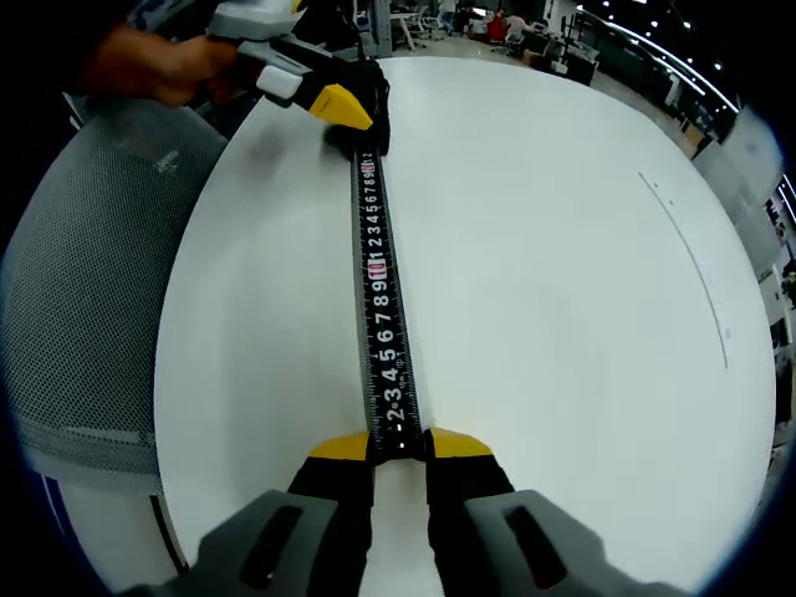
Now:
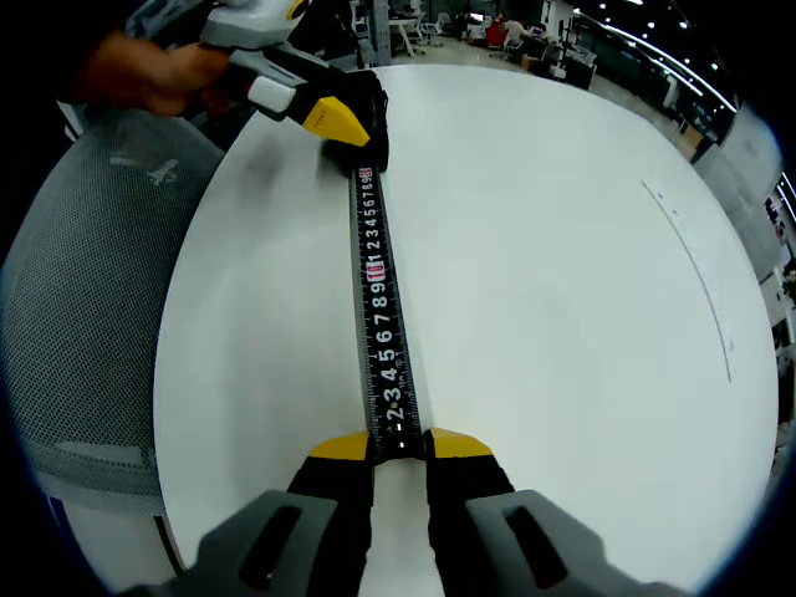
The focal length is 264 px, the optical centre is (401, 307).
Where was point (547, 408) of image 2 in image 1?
[544, 389]
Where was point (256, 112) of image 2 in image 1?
[262, 100]
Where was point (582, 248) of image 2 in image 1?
[580, 235]
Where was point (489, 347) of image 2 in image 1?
[486, 326]
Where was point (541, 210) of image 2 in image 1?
[539, 198]
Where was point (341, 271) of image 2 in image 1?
[342, 251]
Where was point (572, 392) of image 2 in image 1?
[569, 374]
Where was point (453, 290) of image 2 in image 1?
[451, 270]
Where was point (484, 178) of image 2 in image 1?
[484, 166]
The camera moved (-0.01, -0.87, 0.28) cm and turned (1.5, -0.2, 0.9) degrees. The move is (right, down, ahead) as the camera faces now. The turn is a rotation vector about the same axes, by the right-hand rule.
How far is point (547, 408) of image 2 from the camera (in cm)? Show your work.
In image 1: (544, 389)
Lens distortion: too large to triangulate
Estimated depth ~ 12.8 cm
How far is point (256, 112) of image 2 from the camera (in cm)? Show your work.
In image 1: (262, 100)
Lens distortion: too large to triangulate
Estimated depth ~ 33.3 cm
